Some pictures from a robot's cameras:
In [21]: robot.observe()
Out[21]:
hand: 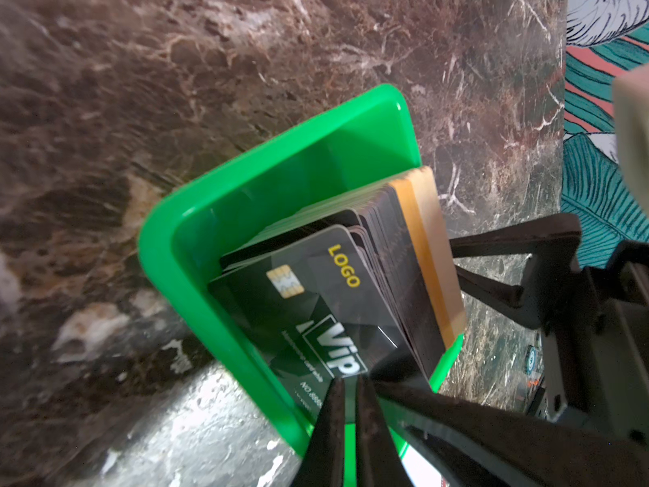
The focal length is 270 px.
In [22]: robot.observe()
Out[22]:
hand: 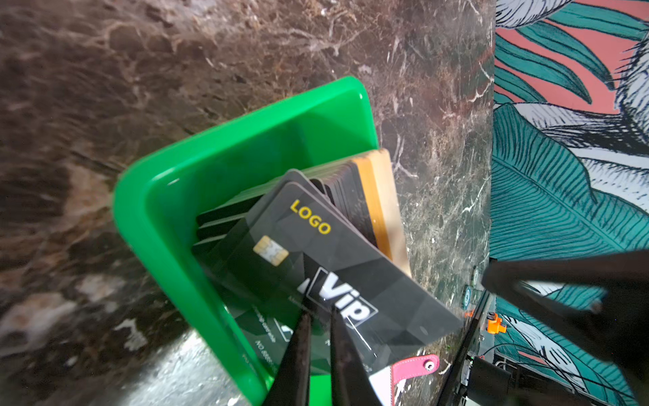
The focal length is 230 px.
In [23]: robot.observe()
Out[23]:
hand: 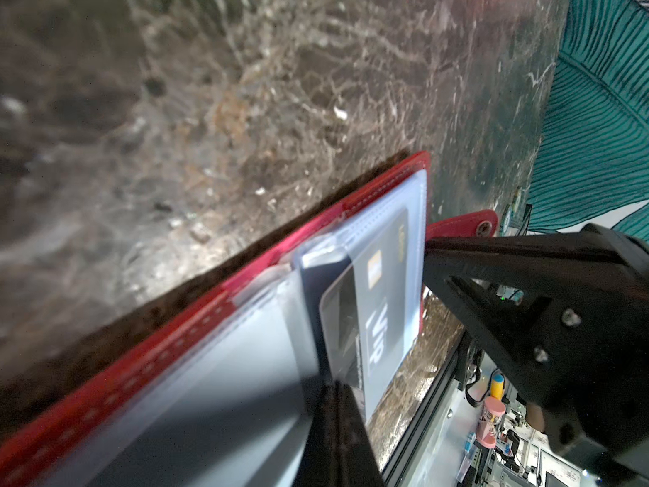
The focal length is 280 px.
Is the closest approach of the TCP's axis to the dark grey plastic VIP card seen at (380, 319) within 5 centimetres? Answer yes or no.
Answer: Yes.
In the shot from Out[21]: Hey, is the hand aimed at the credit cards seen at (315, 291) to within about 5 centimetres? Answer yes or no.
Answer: Yes.
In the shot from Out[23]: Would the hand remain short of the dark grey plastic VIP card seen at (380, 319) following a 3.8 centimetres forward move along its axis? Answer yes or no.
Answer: No.
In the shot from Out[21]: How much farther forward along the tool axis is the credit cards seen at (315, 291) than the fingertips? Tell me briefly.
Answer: That'd be 1.1 centimetres.
